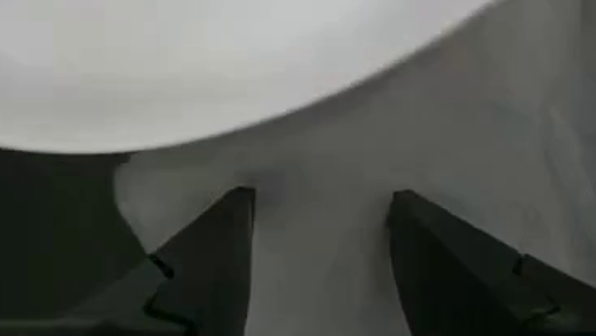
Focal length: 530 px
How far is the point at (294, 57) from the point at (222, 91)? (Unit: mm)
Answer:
17
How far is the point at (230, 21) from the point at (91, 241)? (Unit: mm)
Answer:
65
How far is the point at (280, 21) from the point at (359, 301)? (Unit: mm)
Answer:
62
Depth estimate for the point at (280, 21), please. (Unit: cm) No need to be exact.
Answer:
11
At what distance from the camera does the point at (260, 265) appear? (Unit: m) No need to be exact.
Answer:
0.12
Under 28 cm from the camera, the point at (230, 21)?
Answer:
Yes
